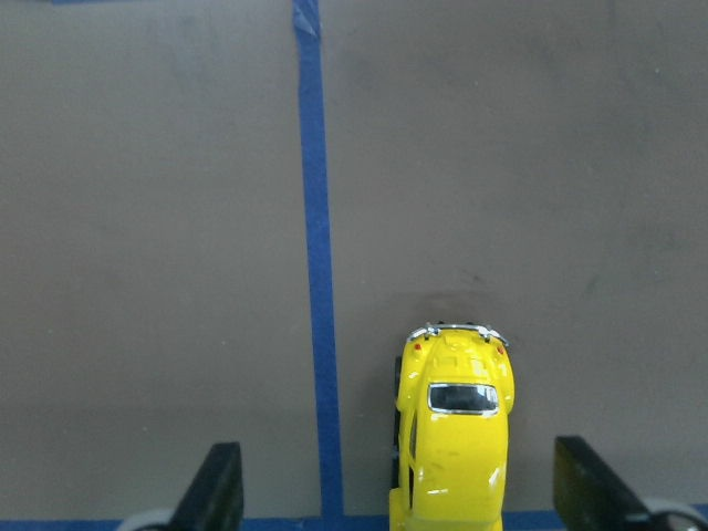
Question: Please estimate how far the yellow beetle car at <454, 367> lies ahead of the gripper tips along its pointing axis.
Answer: approx. 1.6 in

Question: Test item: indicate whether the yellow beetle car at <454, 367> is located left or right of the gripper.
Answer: right

